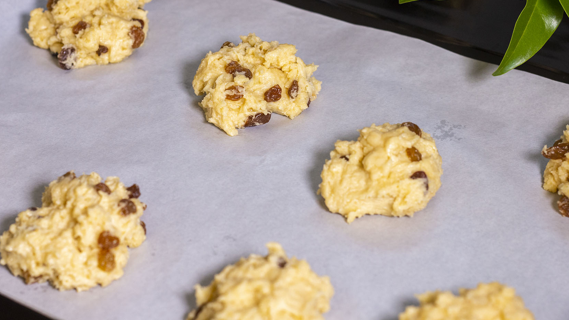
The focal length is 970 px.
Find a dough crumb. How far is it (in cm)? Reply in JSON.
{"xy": [76, 233], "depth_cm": 37.8}
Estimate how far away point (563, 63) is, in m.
0.45
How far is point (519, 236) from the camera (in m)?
0.39
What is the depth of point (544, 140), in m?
0.43
